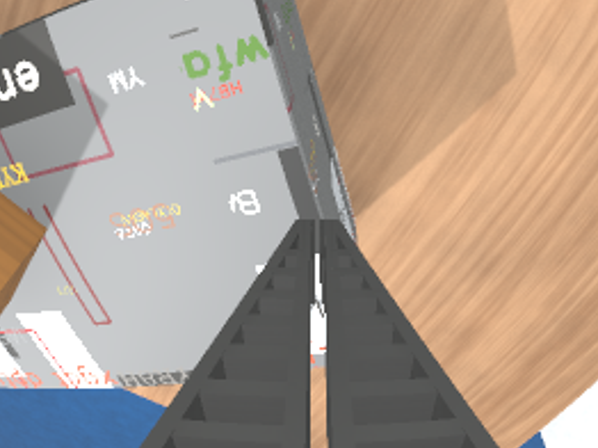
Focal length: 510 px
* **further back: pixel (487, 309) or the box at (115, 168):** pixel (487, 309)
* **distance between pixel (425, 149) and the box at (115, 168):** 14cm
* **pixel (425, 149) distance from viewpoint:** 21cm
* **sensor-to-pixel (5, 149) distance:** 13cm
